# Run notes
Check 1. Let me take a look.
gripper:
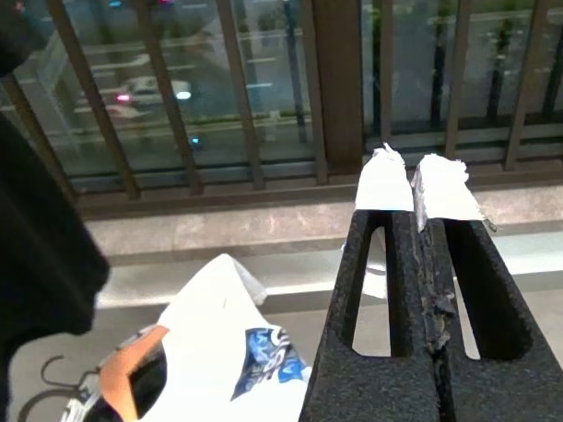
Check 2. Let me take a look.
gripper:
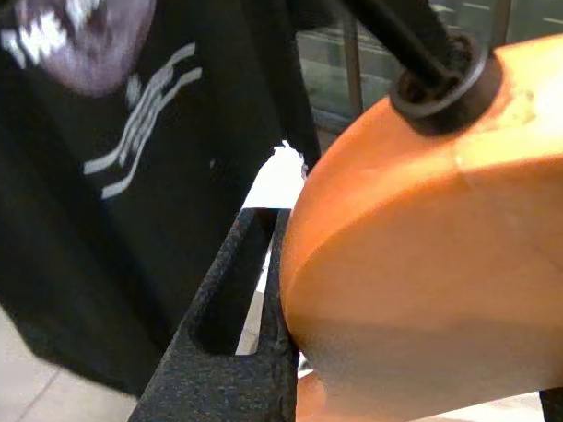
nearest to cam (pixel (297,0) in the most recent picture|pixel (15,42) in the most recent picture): pixel (15,42) in the most recent picture
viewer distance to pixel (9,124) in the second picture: 34.6 cm
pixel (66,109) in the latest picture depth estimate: 37.4 cm
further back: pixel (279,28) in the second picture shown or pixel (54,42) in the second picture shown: pixel (279,28) in the second picture shown
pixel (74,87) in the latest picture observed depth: 37.2 cm
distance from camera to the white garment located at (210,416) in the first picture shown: 90.1 cm
